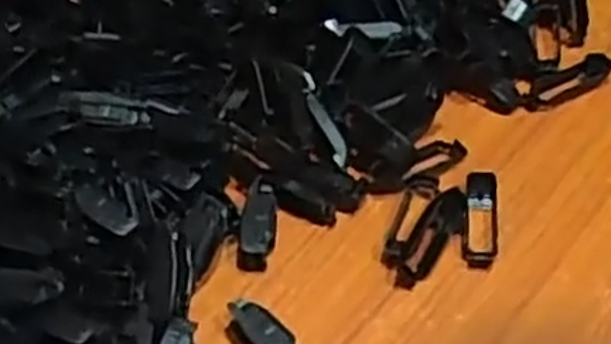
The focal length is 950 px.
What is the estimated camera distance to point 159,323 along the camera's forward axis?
0.448 meters

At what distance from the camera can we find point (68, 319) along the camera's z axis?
438 millimetres

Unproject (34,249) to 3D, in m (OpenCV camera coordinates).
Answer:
(-0.124, 0.036, 0.435)

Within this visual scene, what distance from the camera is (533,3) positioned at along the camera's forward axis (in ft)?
1.924

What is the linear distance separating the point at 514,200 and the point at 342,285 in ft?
0.335

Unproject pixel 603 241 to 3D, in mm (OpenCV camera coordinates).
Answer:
(149, 35, 479)

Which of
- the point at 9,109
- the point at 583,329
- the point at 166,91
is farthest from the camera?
the point at 166,91

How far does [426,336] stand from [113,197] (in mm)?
166

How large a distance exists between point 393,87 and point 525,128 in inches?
3.06

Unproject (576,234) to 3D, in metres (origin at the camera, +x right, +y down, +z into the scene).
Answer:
(0.137, 0.032, 0.483)

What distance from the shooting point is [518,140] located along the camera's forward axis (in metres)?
0.532

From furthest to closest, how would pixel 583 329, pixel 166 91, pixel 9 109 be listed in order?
pixel 166 91
pixel 9 109
pixel 583 329

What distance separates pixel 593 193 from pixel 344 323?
15.0 cm

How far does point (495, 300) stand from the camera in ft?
1.519

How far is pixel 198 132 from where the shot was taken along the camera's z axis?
1.625ft

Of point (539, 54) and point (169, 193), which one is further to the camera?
point (539, 54)

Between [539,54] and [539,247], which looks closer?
[539,247]

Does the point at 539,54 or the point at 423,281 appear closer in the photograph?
the point at 423,281

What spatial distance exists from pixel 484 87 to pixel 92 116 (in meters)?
0.225

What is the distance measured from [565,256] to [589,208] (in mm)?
34

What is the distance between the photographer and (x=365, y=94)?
53.6 centimetres

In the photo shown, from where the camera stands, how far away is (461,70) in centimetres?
55.7

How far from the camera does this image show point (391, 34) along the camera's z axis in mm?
554
